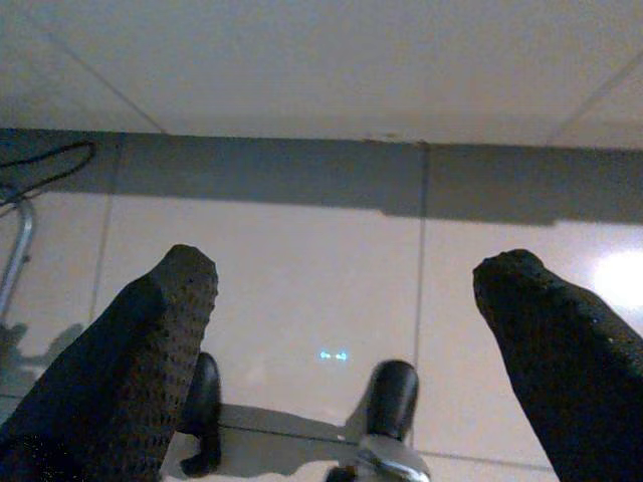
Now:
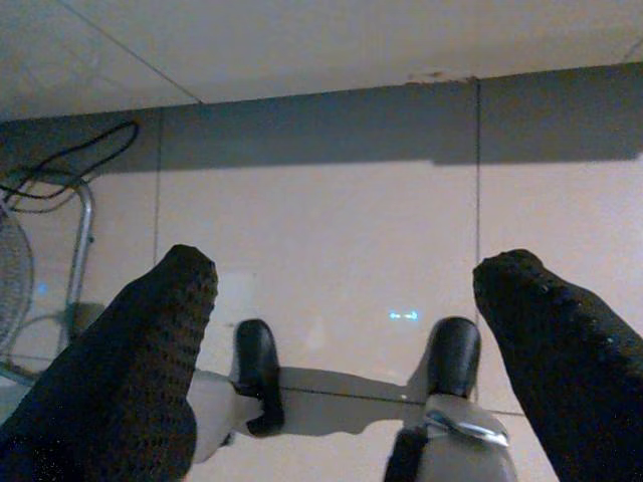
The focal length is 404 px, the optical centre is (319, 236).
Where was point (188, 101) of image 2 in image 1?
[151, 130]
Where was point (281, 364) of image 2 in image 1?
[223, 401]
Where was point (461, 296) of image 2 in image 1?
[402, 340]
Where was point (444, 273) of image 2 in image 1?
[387, 318]
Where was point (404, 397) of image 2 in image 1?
[340, 437]
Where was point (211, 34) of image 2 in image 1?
[186, 75]
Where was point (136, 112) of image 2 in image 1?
[94, 134]
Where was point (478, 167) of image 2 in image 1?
[424, 221]
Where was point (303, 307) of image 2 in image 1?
[248, 343]
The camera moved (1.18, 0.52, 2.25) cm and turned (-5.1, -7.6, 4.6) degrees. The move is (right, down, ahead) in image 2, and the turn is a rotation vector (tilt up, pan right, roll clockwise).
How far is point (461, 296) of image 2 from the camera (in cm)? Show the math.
In image 1: (402, 340)
Lens distortion: small
Without the rotation = (402, 340) rotated by (5.1, 7.6, -4.6) degrees = (465, 296)
Disparity in x = 465 − 461 = 4 px, too small to triangulate
Depth by eye ≈ 61.3 cm
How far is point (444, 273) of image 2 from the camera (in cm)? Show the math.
In image 1: (387, 318)
Lens distortion: small
Without the rotation = (387, 318) rotated by (5.1, 7.6, -4.6) degrees = (447, 275)
Disparity in x = 447 − 444 = 3 px, too small to triangulate
Depth by eye ≈ 62.1 cm
